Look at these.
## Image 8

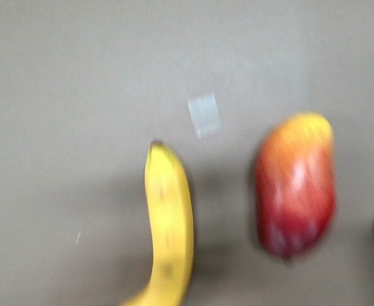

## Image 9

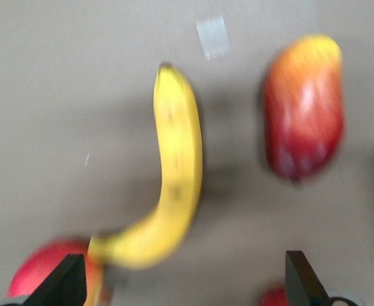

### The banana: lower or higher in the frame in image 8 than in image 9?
Lower

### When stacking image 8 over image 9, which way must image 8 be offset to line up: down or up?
Up

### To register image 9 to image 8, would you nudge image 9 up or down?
Down

